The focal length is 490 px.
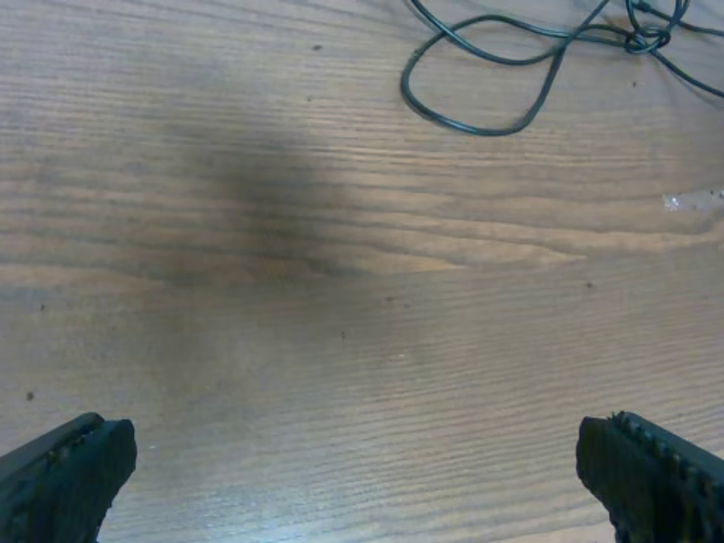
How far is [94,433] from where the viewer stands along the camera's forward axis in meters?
0.09

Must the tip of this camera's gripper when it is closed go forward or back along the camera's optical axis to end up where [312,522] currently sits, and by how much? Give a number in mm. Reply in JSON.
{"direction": "forward", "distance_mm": 157}

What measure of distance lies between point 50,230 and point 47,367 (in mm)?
75

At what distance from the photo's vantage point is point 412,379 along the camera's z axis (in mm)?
293

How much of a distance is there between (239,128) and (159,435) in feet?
0.62

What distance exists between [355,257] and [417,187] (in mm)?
71

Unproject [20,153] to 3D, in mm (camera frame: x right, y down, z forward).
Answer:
(-193, -67, 273)

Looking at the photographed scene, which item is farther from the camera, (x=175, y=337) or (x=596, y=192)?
(x=596, y=192)

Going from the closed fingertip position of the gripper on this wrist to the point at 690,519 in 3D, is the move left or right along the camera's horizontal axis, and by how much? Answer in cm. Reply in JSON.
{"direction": "right", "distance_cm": 4.8}

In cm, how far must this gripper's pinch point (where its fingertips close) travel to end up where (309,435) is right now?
18.2

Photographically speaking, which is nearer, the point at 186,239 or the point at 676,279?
the point at 186,239

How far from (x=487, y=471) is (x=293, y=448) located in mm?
116

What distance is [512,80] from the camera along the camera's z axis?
0.40 meters

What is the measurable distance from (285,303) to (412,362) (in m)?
0.08

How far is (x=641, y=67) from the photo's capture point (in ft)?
1.50

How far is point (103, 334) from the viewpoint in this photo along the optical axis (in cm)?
25.4

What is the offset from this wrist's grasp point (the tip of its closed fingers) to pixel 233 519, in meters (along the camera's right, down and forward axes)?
(-0.063, 0.090, 0.147)

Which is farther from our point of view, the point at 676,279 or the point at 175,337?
the point at 676,279

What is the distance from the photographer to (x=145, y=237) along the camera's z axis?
277 millimetres

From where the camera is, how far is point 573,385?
32.2 cm

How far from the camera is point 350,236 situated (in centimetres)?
31.3

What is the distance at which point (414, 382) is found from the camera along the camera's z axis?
0.960 ft

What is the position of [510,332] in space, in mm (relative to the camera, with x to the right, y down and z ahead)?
(98, 40, 322)

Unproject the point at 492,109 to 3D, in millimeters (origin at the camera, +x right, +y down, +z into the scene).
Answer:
(103, -128, 386)

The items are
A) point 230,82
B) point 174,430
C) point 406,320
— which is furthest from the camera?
point 230,82

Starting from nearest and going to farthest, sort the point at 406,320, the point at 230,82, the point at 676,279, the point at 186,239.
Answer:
the point at 186,239 → the point at 406,320 → the point at 230,82 → the point at 676,279

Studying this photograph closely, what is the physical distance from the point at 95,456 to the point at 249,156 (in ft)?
0.82
